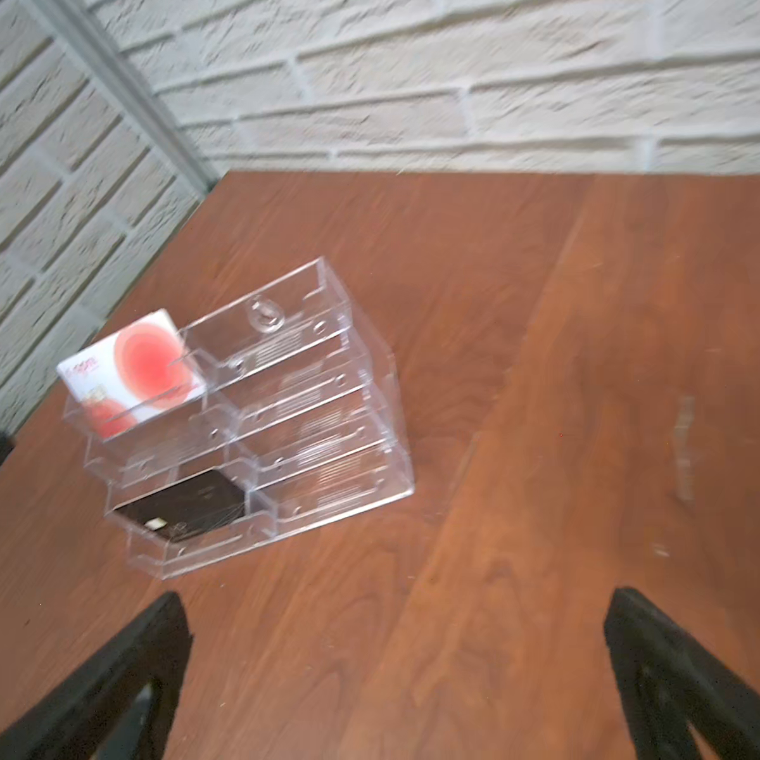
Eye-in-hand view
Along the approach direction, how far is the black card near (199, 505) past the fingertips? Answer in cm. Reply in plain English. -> Around 15.5 centimeters to go.
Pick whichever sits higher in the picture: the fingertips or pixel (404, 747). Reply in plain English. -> The fingertips are higher in the picture.
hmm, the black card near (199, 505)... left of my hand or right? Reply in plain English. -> Should be left.
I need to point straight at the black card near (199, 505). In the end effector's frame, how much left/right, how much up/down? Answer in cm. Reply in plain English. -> You'd move 12.7 centimeters left and 11.5 centimeters down.
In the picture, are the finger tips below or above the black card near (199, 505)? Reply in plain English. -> The finger tips appear below the black card near (199, 505) in the picture.
